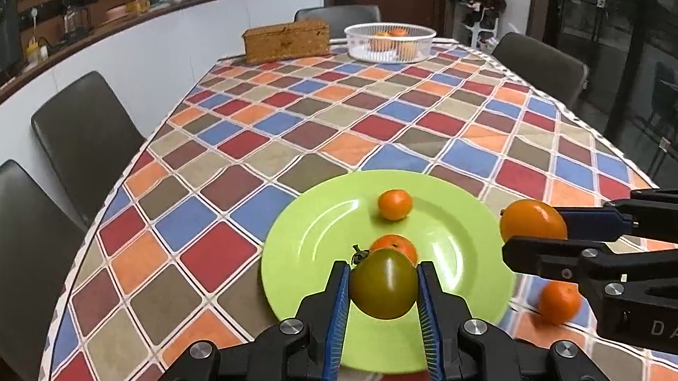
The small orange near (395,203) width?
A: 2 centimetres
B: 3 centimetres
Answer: B
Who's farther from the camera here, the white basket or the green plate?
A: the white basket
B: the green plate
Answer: A
